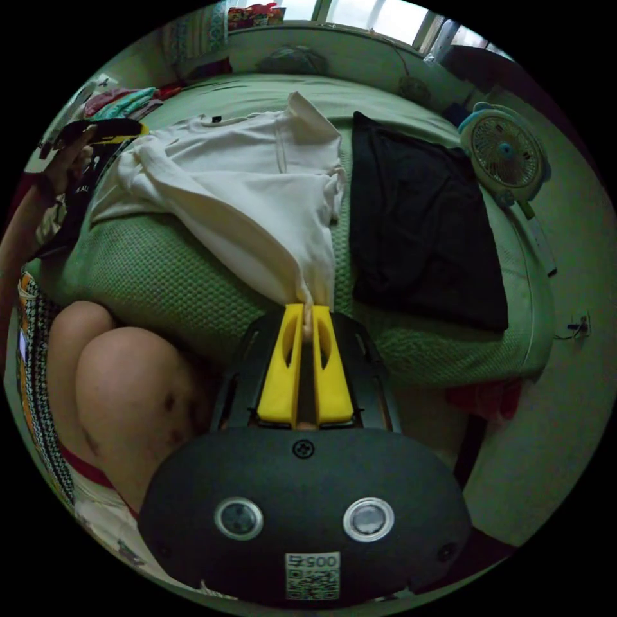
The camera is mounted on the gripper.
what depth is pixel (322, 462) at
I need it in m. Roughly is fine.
That's 0.04 metres.
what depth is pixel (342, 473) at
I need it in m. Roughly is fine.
That's 0.04 metres.
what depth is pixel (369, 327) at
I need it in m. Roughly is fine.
That's 0.18 metres.
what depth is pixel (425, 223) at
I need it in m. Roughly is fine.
That's 0.19 metres.
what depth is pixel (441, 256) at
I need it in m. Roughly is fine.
That's 0.18 metres.
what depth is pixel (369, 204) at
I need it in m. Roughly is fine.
That's 0.19 metres.
